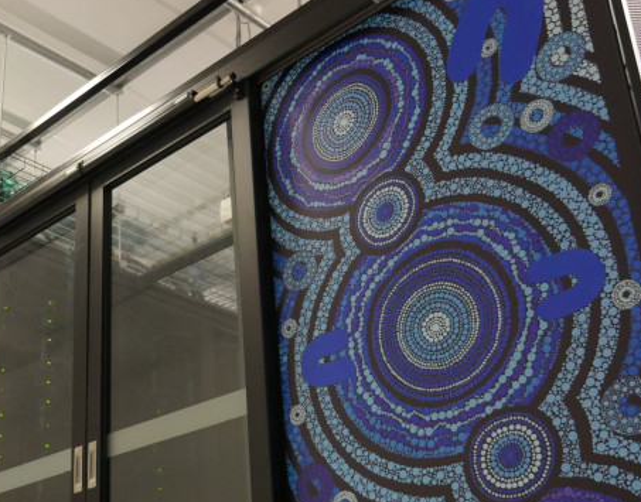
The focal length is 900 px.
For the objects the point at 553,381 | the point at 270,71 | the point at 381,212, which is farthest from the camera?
the point at 270,71

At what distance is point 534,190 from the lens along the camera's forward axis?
80.5 inches

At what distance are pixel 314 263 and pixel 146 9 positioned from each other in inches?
127

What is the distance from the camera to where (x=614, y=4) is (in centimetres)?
208

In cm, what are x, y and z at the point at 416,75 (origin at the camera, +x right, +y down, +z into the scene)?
(23, -43, 236)

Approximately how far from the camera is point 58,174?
10.8ft

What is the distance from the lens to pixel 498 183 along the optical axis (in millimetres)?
2106

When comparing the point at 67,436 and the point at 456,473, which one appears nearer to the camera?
the point at 456,473

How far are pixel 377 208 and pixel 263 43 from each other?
0.72m

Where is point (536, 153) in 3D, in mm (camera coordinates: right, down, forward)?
(463, -206, 2071)

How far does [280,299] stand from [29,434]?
1.23 meters

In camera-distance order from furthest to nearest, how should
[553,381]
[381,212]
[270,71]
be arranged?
[270,71], [381,212], [553,381]

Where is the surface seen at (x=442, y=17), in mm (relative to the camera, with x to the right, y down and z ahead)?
(292, -570, 2358)

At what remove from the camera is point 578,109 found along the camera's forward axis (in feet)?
6.71

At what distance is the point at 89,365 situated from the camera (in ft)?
9.34

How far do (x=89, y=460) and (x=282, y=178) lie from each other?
106 centimetres

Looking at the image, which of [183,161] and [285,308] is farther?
[183,161]

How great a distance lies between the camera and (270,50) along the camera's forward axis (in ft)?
8.86

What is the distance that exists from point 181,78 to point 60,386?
10.4 feet

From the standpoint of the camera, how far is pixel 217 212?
2748 millimetres

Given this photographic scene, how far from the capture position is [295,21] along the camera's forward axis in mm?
2657

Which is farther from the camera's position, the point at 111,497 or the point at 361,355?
the point at 111,497

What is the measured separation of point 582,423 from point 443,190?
649 mm
